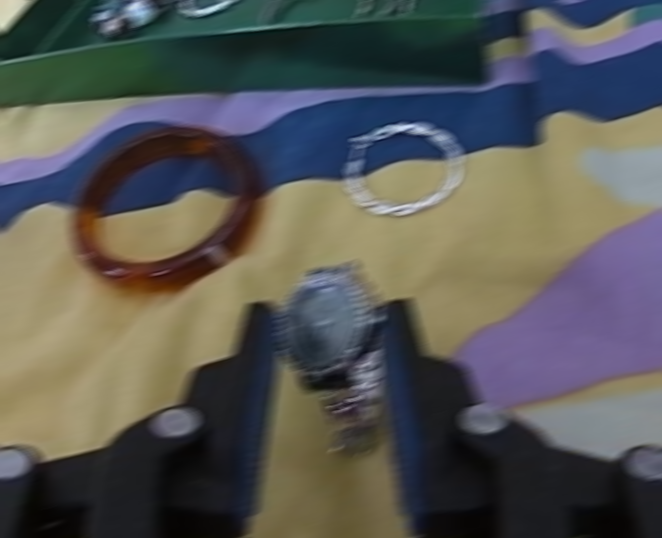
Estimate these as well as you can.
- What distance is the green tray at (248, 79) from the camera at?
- 232 mm.
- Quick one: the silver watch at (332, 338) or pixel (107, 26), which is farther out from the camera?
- The farther one is pixel (107, 26).
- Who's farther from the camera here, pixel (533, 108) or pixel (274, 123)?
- Pixel (274, 123), I'd say.
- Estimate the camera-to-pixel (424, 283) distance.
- Roughly 164 mm from the viewpoint.
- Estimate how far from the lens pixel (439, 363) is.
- Roughly 100 mm.
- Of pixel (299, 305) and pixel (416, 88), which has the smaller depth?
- Pixel (299, 305) sits closer.
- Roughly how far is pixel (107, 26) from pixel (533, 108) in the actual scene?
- Close to 257 mm.
